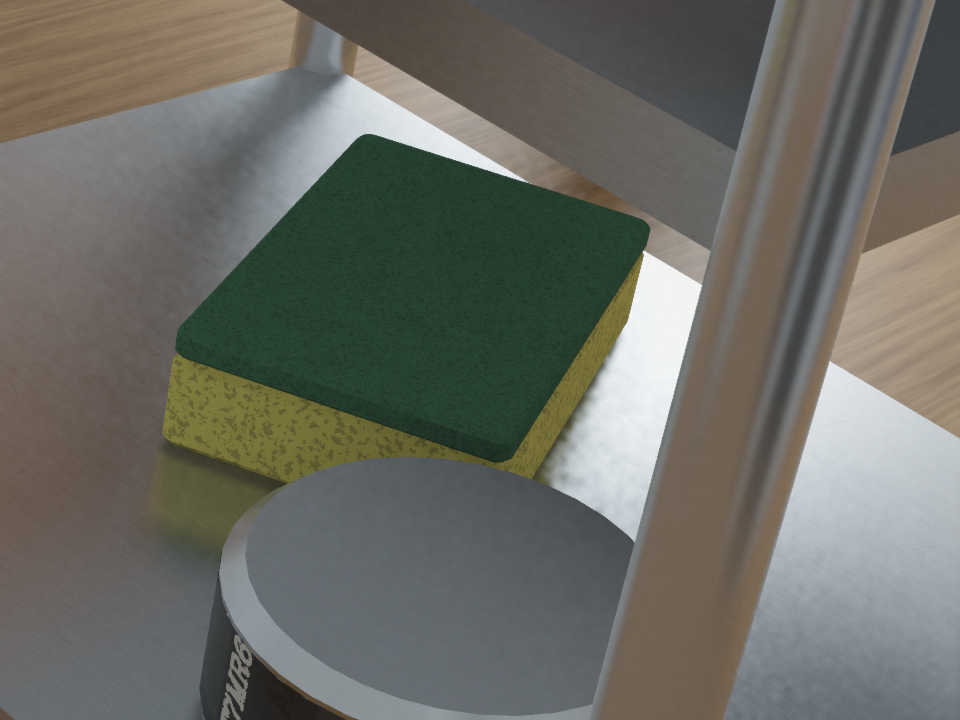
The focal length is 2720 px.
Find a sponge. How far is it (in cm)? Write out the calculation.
Pixel: (406, 321)
Opposite edges: (227, 276), (585, 389)
Apparent size = √((585 - 227)² + (389 - 276)²) = 375 px
True size ≈ 8.6 cm
Distance from the camera = focal length · true size / apparent size = 2720 · 8.6 / 375 = 62.4 cm
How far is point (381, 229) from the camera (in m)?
0.61
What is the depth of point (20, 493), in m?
0.54
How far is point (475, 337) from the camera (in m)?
0.57
